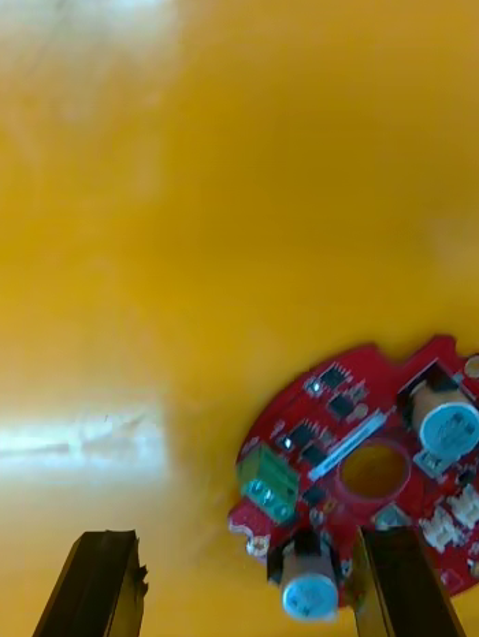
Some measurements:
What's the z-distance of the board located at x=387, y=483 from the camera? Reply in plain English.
The depth of the board located at x=387, y=483 is 161 mm.

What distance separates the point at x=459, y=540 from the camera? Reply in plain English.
The point at x=459, y=540 sits 161 mm from the camera.

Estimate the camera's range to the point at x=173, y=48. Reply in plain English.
The point at x=173, y=48 lies at roughly 111 mm from the camera.

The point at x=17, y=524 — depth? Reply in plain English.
The distance from the camera to the point at x=17, y=524 is 163 mm.

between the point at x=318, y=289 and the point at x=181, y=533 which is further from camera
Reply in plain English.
In this photo, of the point at x=318, y=289 and the point at x=181, y=533, the more distant one is the point at x=181, y=533.

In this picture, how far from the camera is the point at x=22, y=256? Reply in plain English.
From the viewpoint of this photo, the point at x=22, y=256 is 128 mm away.

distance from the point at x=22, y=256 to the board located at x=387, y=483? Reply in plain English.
The Euclidean distance from the point at x=22, y=256 to the board located at x=387, y=483 measures 119 mm.

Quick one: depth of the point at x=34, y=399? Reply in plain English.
From where the picture was taken, the point at x=34, y=399 is about 145 mm away.

